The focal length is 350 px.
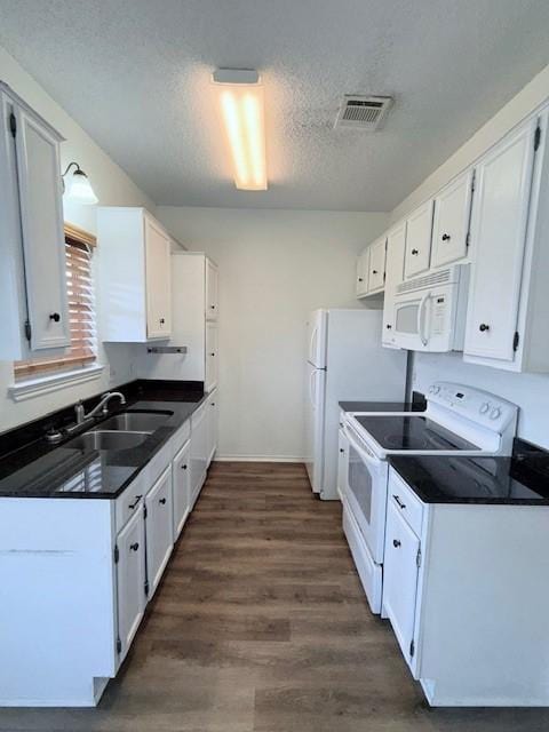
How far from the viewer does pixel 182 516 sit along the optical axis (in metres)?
2.43

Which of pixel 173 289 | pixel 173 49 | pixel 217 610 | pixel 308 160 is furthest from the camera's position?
pixel 173 289

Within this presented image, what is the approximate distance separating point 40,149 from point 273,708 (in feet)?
7.91

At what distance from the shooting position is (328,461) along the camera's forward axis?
3125 mm

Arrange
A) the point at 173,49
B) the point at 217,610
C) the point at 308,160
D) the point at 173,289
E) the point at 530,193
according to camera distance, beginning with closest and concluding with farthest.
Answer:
the point at 530,193 < the point at 173,49 < the point at 217,610 < the point at 308,160 < the point at 173,289

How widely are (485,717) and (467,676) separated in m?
0.18

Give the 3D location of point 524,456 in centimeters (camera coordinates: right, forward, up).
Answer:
(116, 164, -42)

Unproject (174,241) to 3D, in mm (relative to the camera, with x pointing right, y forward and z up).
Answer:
(-912, 3213, 1131)

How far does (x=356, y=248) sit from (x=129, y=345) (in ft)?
8.19

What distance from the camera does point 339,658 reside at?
1647mm

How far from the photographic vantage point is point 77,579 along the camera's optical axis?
4.39 ft

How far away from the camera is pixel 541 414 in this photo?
5.16 ft

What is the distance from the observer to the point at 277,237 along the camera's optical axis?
3734 mm

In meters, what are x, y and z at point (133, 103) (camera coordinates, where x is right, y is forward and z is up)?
(-0.78, 1.96, 1.46)

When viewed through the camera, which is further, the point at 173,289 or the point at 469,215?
the point at 173,289

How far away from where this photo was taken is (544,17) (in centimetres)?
135

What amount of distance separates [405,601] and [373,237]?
130 inches

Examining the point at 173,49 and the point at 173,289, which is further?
the point at 173,289

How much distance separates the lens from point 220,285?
3789mm

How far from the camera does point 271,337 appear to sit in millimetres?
3855

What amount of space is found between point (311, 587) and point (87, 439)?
1.58 m

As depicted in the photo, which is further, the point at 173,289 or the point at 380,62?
the point at 173,289

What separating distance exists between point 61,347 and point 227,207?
8.82 ft
